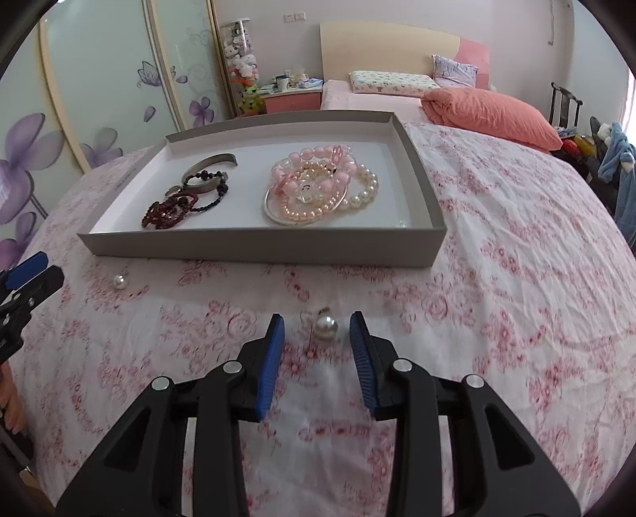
closer to viewer the point at (x=177, y=209) vs the point at (x=449, y=266) = point at (x=449, y=266)
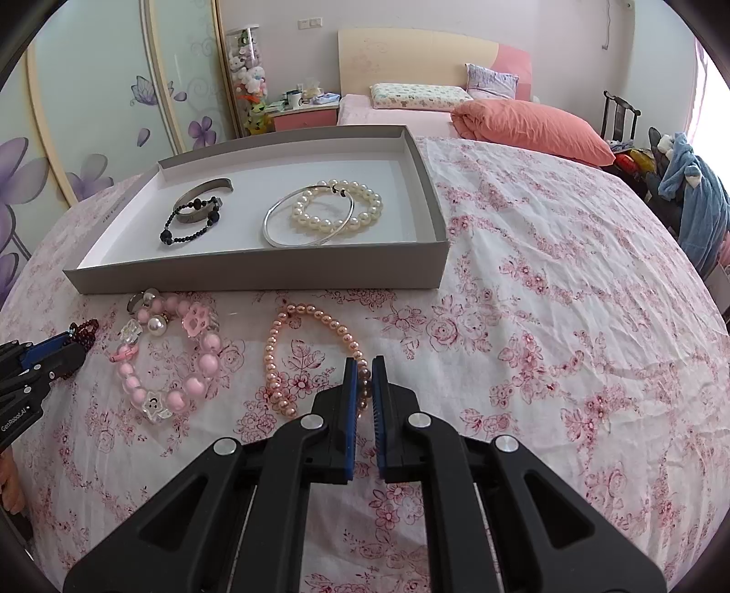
closer to viewer the point at (x=563, y=214) vs the point at (x=236, y=126) = point at (x=563, y=214)
